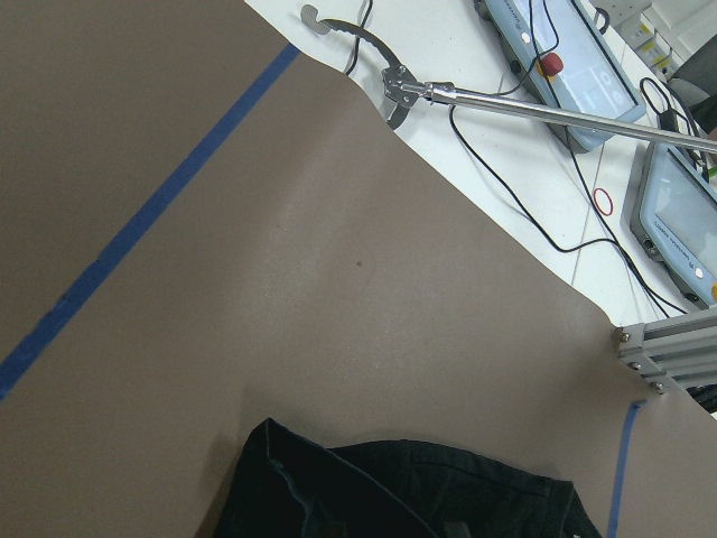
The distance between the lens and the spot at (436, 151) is 581mm.
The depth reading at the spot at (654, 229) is 727mm.
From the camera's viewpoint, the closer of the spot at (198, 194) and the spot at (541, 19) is the spot at (198, 194).
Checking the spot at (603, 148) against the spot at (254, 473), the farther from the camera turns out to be the spot at (603, 148).
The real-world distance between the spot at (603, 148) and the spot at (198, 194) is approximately 671mm.
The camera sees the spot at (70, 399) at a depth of 240mm.
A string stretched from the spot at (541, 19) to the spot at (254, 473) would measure 714mm.
